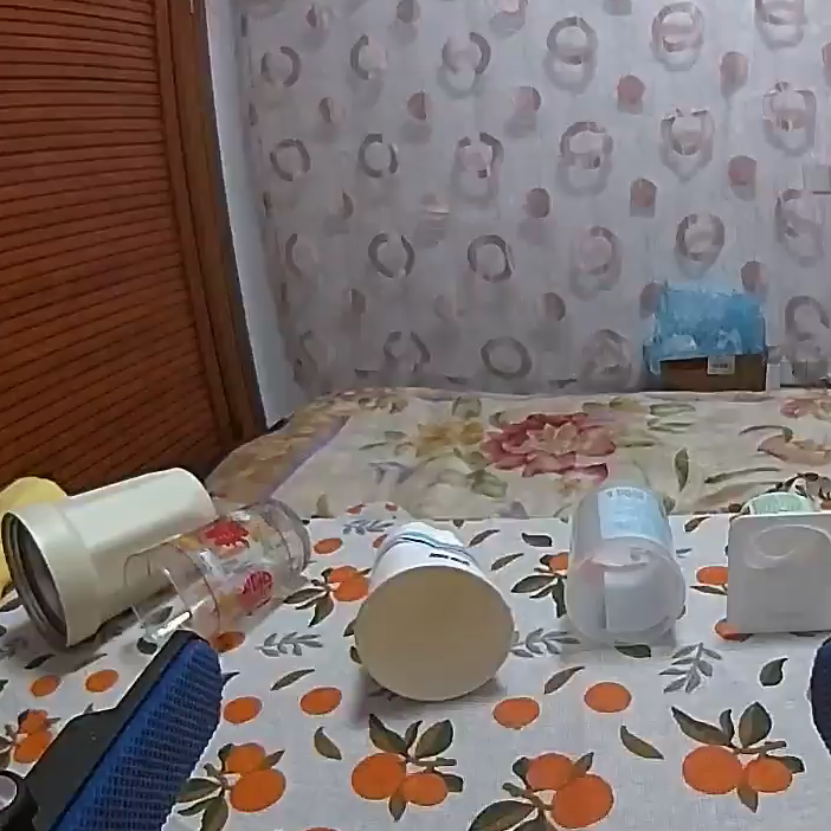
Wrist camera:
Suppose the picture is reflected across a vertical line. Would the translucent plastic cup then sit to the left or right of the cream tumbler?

Left

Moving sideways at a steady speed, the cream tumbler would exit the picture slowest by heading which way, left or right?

Right

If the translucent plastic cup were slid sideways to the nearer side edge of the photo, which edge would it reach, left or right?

Right

